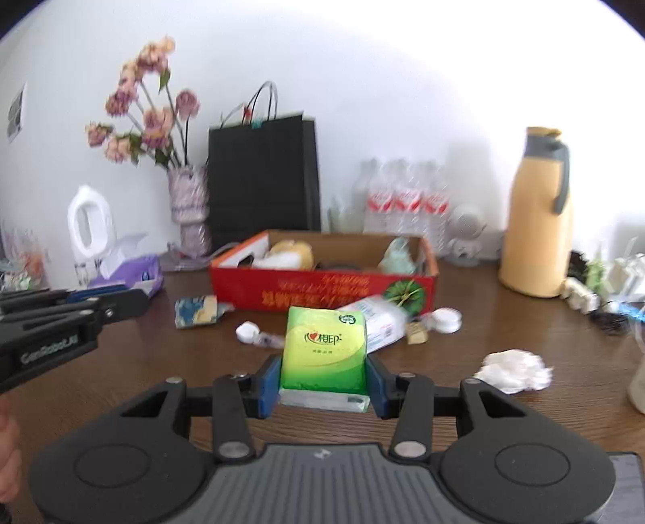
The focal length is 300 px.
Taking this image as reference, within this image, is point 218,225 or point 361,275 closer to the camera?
point 361,275

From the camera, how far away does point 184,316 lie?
0.404 meters

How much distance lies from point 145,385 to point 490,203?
75.0cm

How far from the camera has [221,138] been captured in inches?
23.86

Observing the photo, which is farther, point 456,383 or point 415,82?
point 415,82

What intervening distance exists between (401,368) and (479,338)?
5.00 inches

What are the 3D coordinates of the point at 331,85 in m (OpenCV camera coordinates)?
(0.016, -0.484, 0.590)

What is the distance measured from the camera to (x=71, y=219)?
0.431 meters

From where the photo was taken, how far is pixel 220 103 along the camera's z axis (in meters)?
0.659

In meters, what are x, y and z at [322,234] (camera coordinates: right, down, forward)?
(-0.005, -0.111, 0.599)

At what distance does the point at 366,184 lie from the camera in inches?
25.87

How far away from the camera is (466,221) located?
0.583 m

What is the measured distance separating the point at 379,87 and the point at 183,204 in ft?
1.817

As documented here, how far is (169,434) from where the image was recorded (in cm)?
5.6

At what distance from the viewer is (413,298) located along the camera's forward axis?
37.7cm

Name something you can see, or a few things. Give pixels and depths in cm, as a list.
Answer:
- white cap (446, 319): 36.9 cm
- crumpled tissue (514, 371): 24.5 cm
- green tissue pack (325, 351): 14.1 cm
- blue-yellow packet (196, 312): 40.7 cm
- red cardboard box (306, 285): 40.2 cm

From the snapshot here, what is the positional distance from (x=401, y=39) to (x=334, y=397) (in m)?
0.756

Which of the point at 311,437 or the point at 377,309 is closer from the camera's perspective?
the point at 311,437
